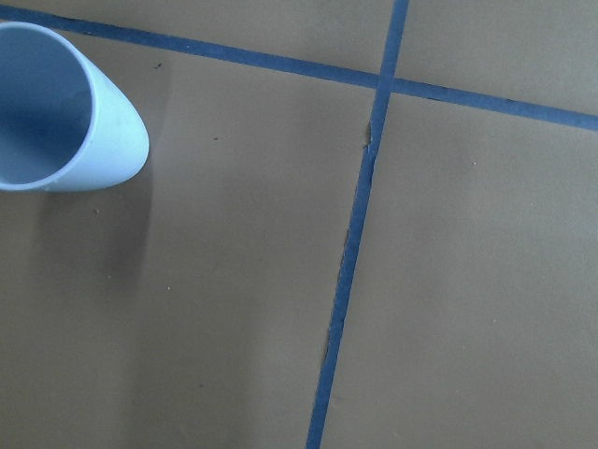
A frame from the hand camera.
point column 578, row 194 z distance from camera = 12 inches.
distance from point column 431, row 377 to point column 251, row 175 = 8 inches.
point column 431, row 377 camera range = 12 inches.
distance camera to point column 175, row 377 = 12 inches.
